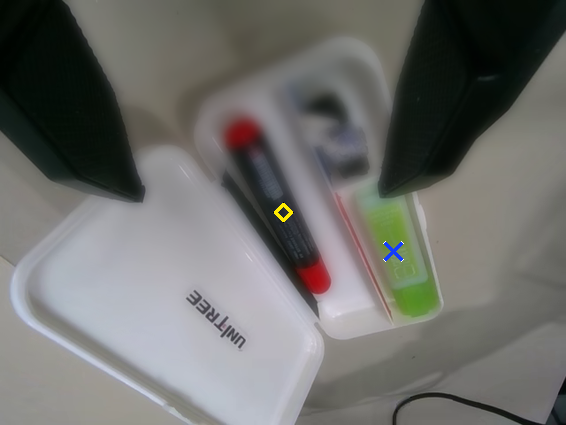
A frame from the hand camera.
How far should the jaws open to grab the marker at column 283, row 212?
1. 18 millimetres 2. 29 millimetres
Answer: 1. 18 millimetres
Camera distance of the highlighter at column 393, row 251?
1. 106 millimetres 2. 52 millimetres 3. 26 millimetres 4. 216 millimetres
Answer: 4. 216 millimetres
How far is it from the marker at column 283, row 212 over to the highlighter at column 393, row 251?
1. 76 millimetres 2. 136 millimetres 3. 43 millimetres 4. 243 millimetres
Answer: 1. 76 millimetres
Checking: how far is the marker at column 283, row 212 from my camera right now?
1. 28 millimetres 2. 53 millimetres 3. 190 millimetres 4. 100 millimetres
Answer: 3. 190 millimetres
